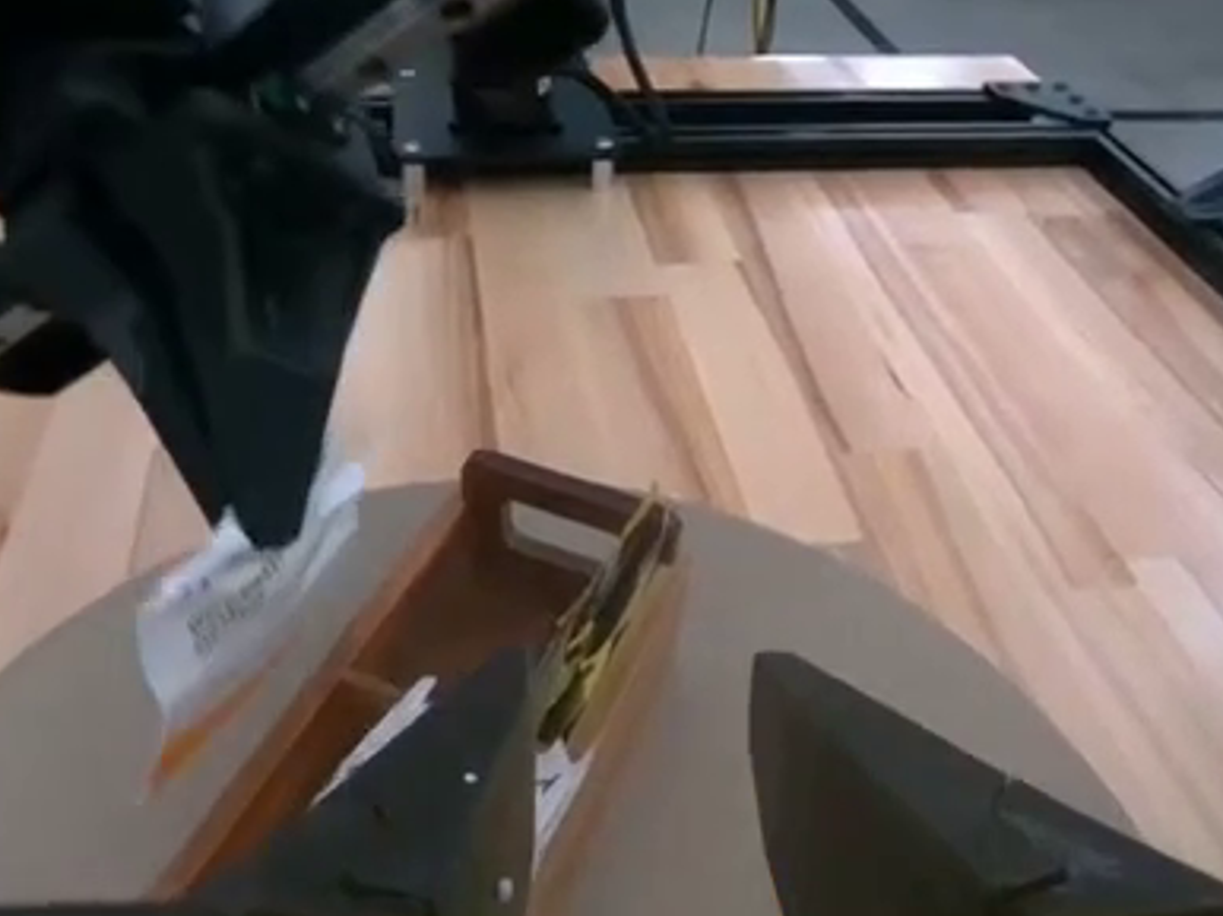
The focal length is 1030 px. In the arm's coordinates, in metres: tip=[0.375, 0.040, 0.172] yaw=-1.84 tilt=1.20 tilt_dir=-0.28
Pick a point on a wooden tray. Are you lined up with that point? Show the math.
Wooden tray: at (486, 581)
Where the gripper would land if lowered straight down: below the image
Error right in the image ~ -0.029 m
Error up in the image ~ 0.162 m
Image right, in the arm's axes = (cos(yaw), sin(yaw)) = (cos(-1.84), sin(-1.84)) = (-0.266, -0.964)
Image up, in the arm's axes = (-sin(yaw), cos(yaw)) = (0.964, -0.266)
Move = error right * image right + error up * image up = -0.029 * (-0.266, -0.964) + 0.162 * (0.964, -0.266) = (0.164, -0.015) m
Goal = tip + move = (0.375, 0.040) + (0.164, -0.015) = (0.539, 0.025) m
Length of the move = sqrt(0.164**2 + (-0.015)**2) = 0.165 m
Lined up (within 0.02 m)? 0.165 >= 0.02, so no
